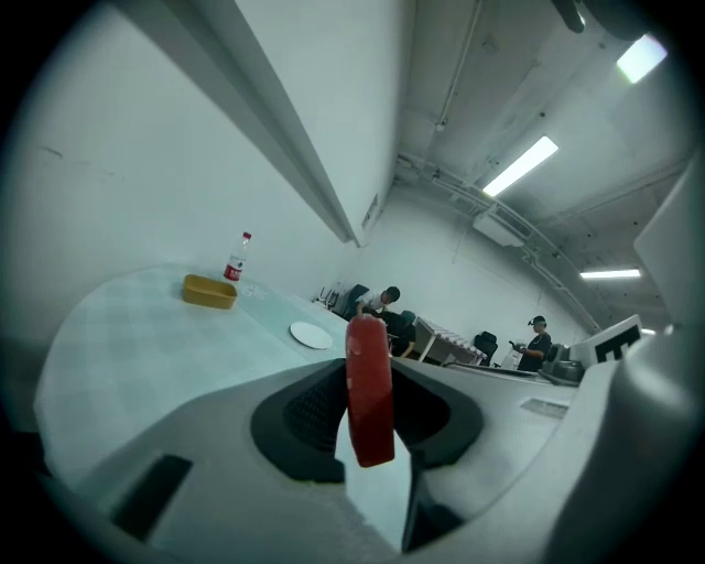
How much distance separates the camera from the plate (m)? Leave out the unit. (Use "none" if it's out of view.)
0.56
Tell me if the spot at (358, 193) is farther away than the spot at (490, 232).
no
